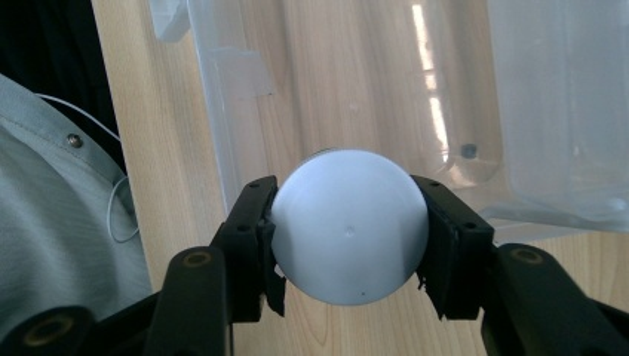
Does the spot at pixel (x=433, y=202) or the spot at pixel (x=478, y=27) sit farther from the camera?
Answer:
The spot at pixel (x=478, y=27) is further away.
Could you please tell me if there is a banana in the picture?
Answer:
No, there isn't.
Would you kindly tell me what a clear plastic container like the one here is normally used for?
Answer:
It is normally used for storing or carrying things.
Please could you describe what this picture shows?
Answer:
A black gripper holds an object with a round white top above a wooden surface, next to a clear plastic container, with some grey-green fabric and a thin white cord at the left.
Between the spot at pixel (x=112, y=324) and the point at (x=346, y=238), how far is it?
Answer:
2.1 inches
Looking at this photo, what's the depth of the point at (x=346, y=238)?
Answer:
Depth: 3.3 inches.
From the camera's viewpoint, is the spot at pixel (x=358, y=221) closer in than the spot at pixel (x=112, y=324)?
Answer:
no
